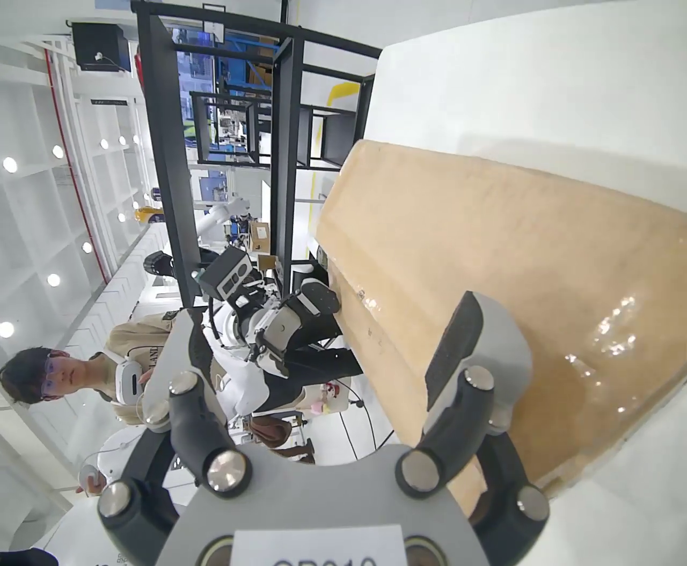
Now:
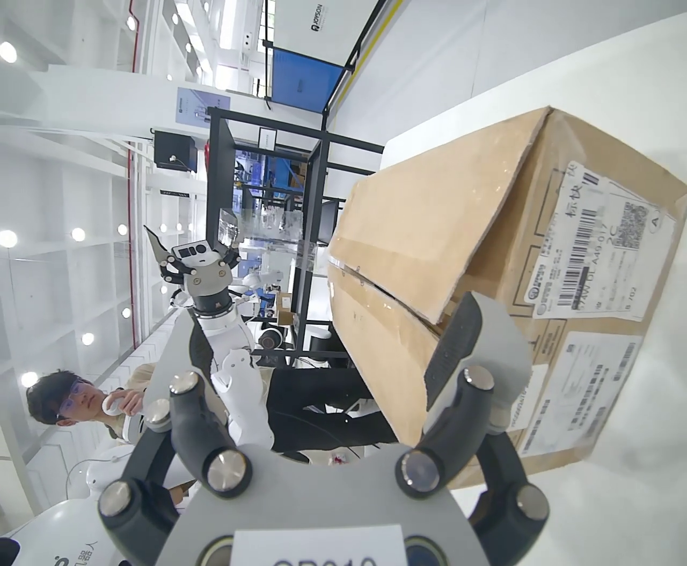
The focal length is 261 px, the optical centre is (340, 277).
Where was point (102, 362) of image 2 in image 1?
[76, 300]
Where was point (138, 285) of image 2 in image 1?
[92, 215]
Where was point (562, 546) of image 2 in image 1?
[555, 528]
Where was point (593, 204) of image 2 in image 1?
out of view
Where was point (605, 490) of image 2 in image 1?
[606, 502]
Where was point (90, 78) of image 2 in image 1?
out of view
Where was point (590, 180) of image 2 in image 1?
out of view
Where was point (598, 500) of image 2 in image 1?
[598, 507]
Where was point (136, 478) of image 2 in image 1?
on the gripper
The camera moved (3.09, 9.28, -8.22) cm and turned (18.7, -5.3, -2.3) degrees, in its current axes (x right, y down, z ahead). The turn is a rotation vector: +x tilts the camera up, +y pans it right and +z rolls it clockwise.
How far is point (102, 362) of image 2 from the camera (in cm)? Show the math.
Same point in image 1: (76, 300)
Lens distortion: too large to triangulate
Depth ≈ 435.2 cm
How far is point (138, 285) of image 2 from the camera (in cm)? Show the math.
Same point in image 1: (92, 215)
Lens distortion: too large to triangulate
Depth ≈ 482.3 cm
